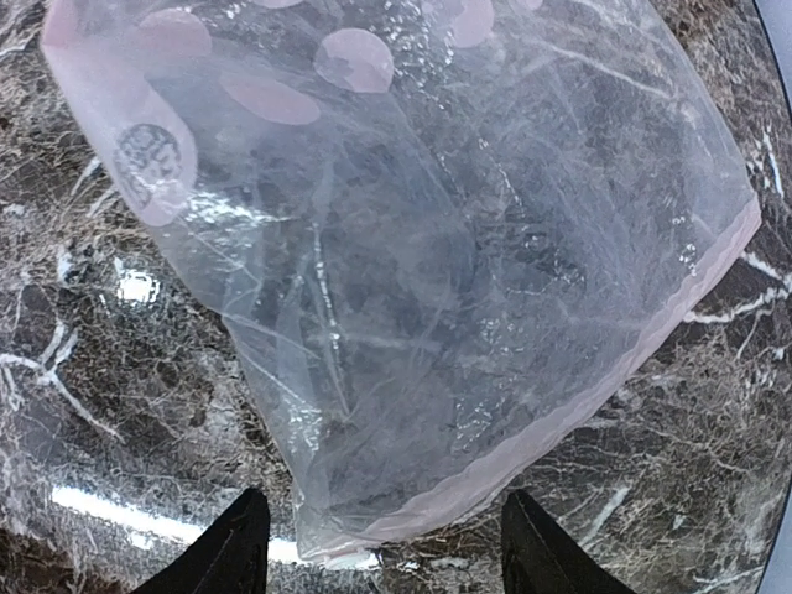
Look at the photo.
gripper tip distance to the zipper at <676, 314> (cm) = 14.9
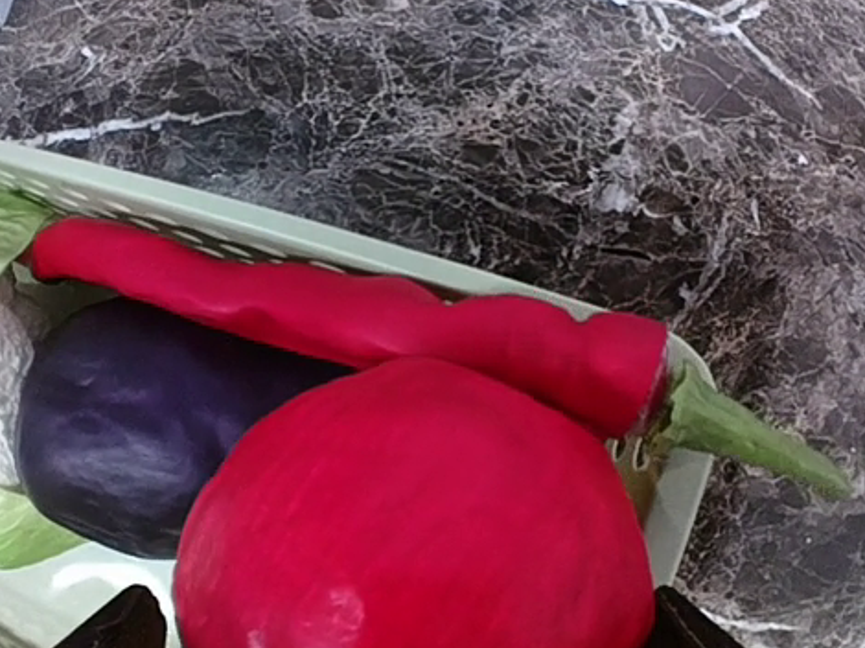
gripper tip distance to the red pepper at <416, 575> (cm) = 3.1
